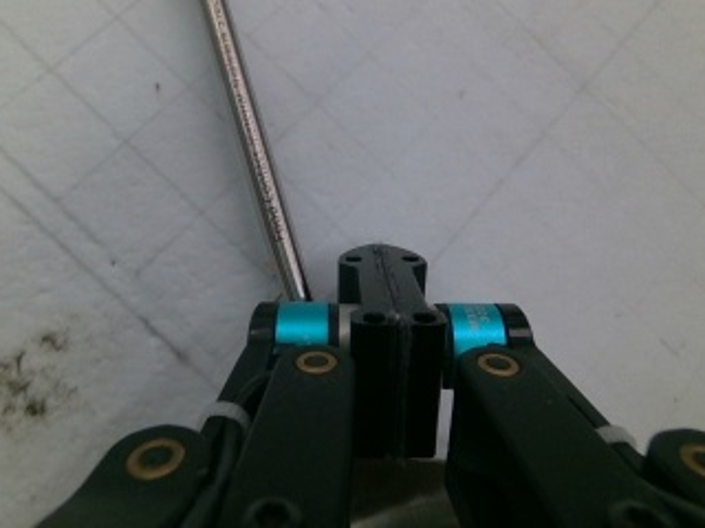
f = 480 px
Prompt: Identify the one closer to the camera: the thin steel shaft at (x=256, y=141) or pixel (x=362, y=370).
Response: Looks like pixel (x=362, y=370).

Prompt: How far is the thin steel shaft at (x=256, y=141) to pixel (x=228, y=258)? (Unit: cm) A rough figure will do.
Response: approx 3 cm

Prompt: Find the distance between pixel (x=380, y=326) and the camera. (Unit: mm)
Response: It's about 74 mm away.

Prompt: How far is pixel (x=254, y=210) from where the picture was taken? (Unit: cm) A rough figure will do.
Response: I'd say 11 cm.

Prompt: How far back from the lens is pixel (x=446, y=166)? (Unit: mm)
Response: 125 mm, roughly.

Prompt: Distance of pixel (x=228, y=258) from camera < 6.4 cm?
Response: no

